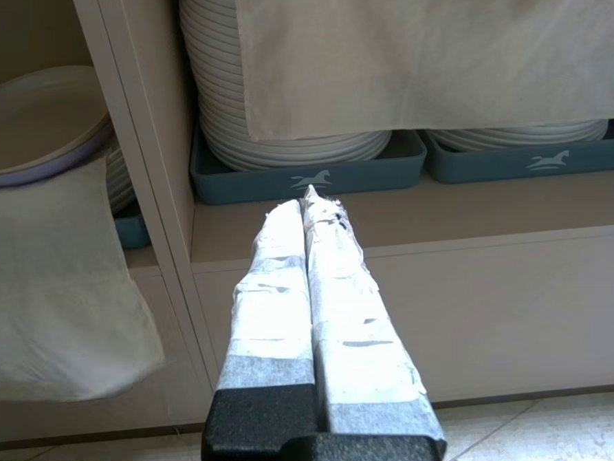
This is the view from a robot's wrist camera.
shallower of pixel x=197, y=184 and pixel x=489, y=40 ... pixel x=489, y=40
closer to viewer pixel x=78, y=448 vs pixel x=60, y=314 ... pixel x=60, y=314
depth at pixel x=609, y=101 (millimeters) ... 429
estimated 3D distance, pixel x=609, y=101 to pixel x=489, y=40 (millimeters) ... 154
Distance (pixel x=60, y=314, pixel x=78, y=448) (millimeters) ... 348
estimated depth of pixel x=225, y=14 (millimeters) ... 353
